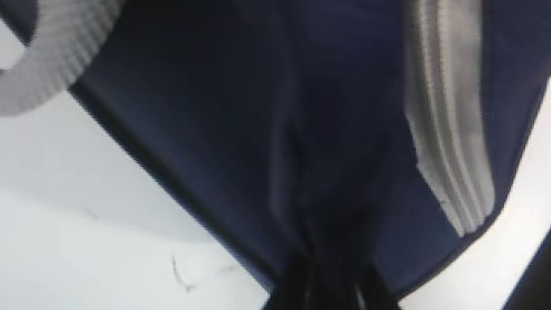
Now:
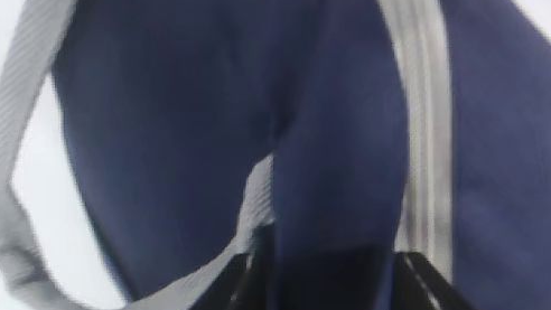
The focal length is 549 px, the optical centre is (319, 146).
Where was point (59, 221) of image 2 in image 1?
out of view
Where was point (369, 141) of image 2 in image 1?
out of view
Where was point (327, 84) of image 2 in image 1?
out of view
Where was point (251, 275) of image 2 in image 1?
on the gripper
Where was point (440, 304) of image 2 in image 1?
on the gripper
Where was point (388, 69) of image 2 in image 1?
out of view
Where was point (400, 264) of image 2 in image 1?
on the gripper
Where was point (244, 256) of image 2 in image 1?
on the gripper
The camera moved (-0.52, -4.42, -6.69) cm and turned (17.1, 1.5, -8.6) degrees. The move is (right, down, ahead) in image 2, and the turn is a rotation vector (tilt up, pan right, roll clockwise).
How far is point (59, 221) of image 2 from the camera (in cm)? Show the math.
Same point in image 1: out of view, so can't triangulate
Estimated depth ≈ 32.9 cm
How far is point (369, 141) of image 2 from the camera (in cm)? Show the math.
Same point in image 1: out of view, so can't triangulate
Estimated depth ≈ 12.4 cm
